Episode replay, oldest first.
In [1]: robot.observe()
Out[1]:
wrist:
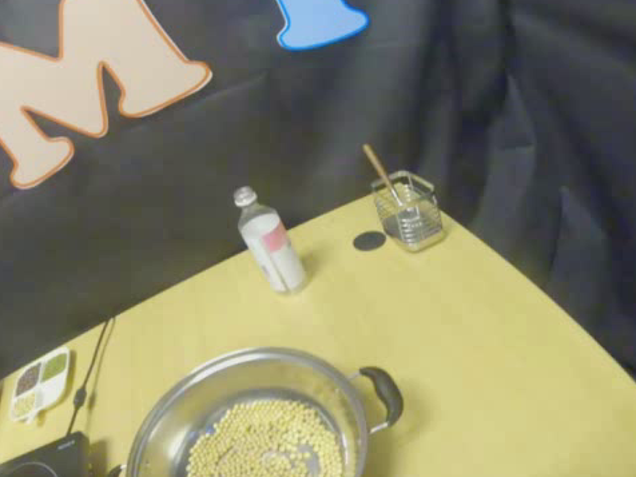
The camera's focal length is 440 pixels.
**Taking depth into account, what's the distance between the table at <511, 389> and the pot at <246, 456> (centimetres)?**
They're about 30.4 centimeters apart.

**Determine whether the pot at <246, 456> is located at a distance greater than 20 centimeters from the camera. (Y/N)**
Y

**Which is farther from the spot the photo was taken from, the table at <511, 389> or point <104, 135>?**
Farther: point <104, 135>

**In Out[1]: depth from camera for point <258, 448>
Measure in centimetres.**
The camera is 41.5 centimeters from point <258, 448>.

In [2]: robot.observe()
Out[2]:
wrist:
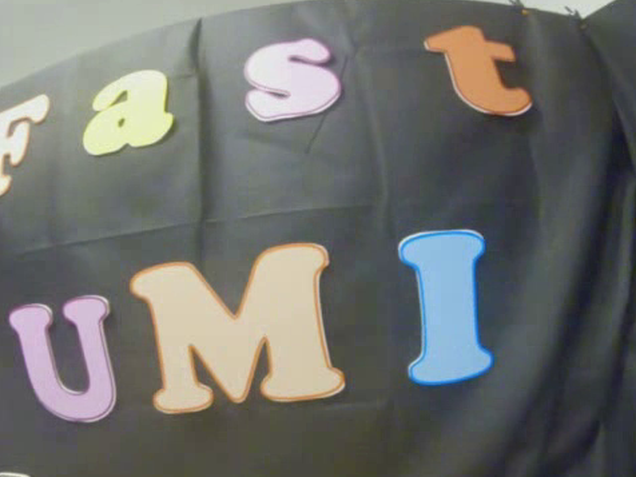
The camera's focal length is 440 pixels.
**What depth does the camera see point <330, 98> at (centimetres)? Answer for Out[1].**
Point <330, 98> sits about 72.5 centimeters away.

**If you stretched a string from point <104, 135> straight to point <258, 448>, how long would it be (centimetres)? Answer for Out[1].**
roughly 54.4 centimeters

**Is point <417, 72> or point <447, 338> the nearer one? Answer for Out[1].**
Should be point <447, 338>.

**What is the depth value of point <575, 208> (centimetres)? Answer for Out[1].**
88.7 centimeters or so.

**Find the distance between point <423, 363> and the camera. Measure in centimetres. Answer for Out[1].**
Maybe 46.3 centimeters.

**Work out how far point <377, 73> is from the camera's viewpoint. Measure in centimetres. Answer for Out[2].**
Approximately 79.8 centimeters.

